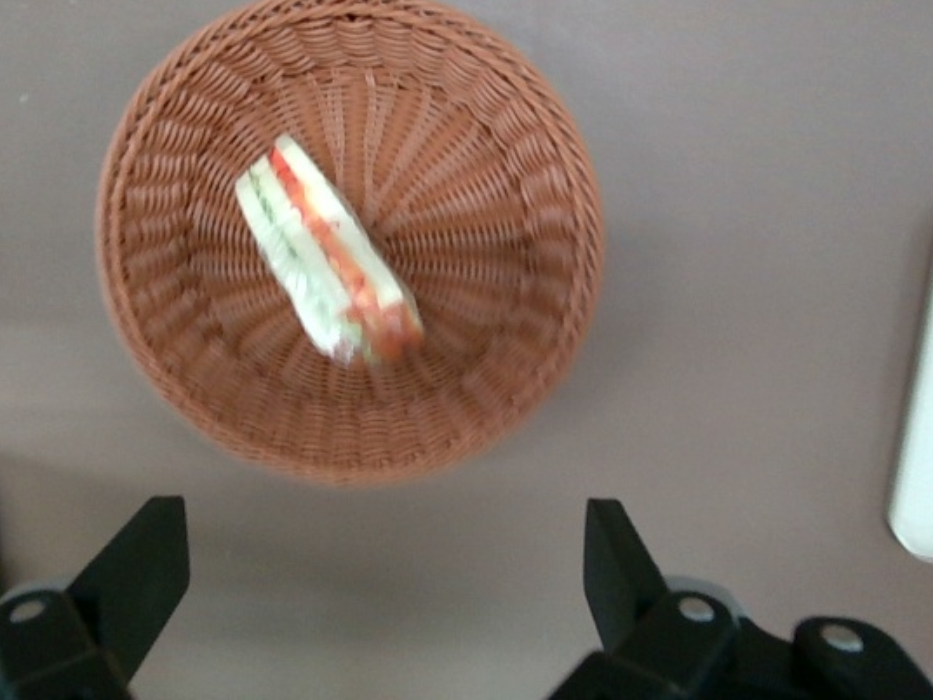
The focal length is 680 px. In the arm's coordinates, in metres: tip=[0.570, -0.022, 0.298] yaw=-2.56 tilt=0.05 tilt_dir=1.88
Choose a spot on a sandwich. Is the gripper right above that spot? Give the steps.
Sandwich: pixel (329, 274)
Where the gripper would land: (426, 277)
Gap right in the picture ≈ -0.046 m
Gap up in the picture ≈ 0.022 m
Picture right, in the arm's axes = (cos(yaw), sin(yaw)) = (cos(-2.56), sin(-2.56)) = (-0.836, -0.549)
Picture up, in the arm's axes = (-sin(yaw), cos(yaw)) = (0.549, -0.836)
Move = gap right × picture right + gap up × picture up = -0.046 × (-0.836, -0.549) + 0.022 × (0.549, -0.836) = (0.051, 0.007) m
Target = tip + move = (0.570, -0.022) + (0.051, 0.007) = (0.621, -0.015) m
Length of the move = √(0.051² + 0.007²) = 0.051 m
Lined up (within 0.02 m)? 0.051 ≥ 0.02, so no
